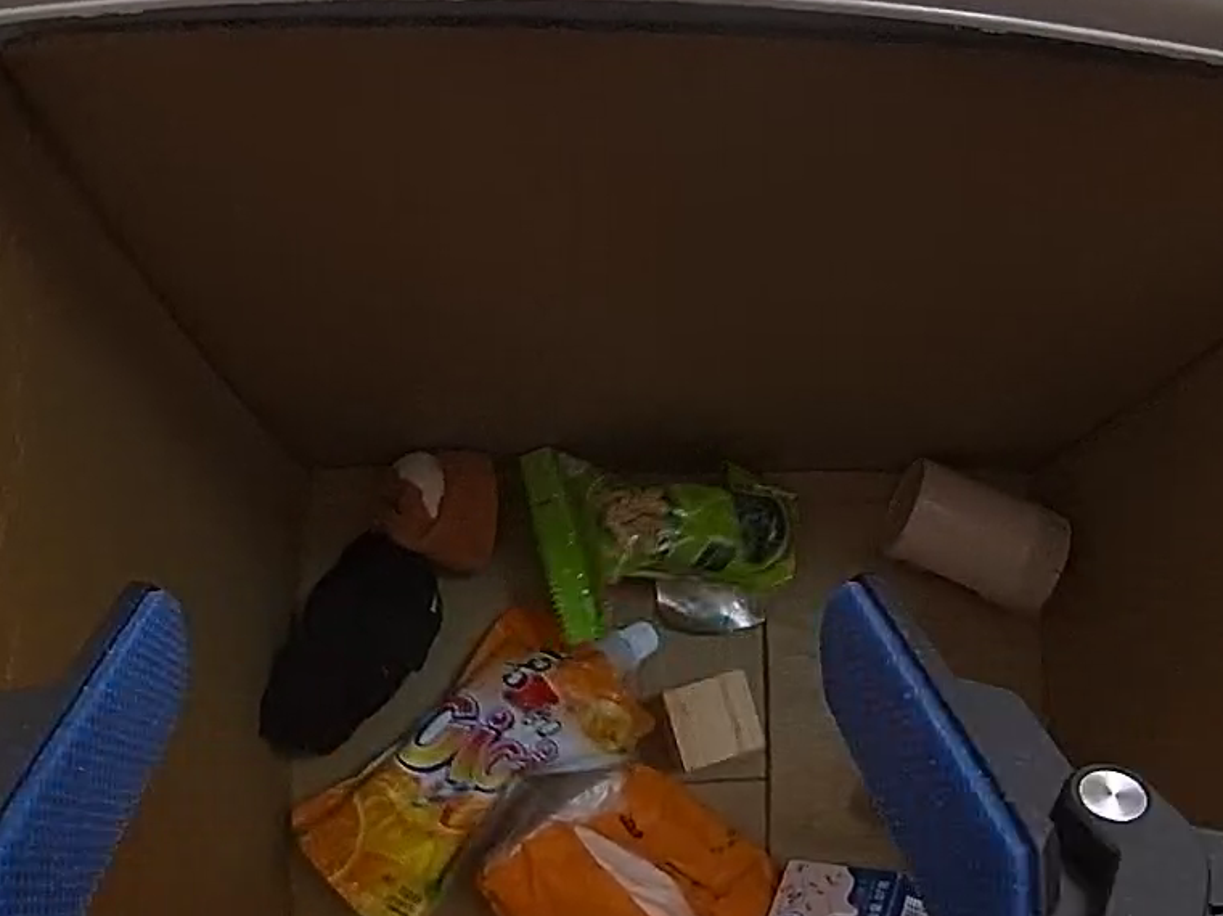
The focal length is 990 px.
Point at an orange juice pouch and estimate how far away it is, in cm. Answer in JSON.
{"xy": [381, 834], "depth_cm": 33.9}
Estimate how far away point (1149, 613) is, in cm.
31.6
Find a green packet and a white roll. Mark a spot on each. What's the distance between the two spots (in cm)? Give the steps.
Green packet: at (603, 531), depth ~ 38.7 cm
White roll: at (961, 531), depth ~ 37.9 cm
Gap in the image plane ~ 15.2 cm
Depth gap = 38.7 - 37.9 = 0.8 cm
Straight-line distance = sqrt(gap in the image plane**2 + depth gap**2) = sqrt(15.2**2 + 0.8**2) = 15.2 cm
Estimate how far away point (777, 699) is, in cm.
39.0
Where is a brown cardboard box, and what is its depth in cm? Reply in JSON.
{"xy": [220, 269], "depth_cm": 24.9}
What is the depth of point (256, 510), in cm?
36.3
